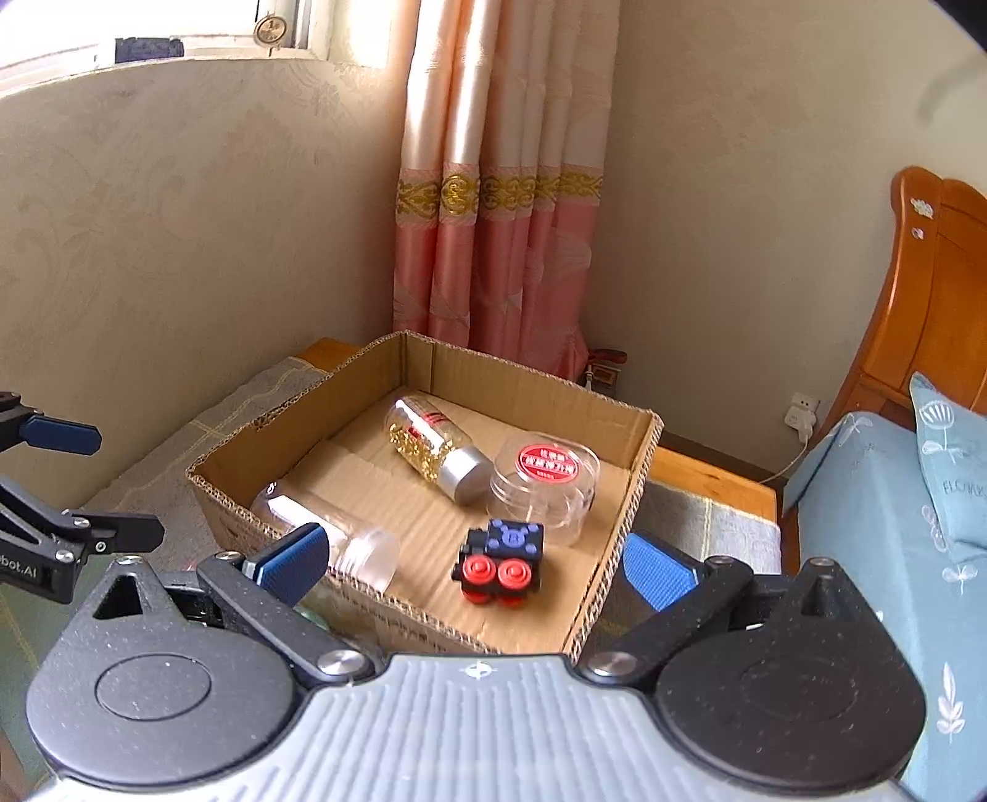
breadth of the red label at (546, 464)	1.7 inches
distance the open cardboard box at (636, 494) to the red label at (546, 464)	2.7 inches
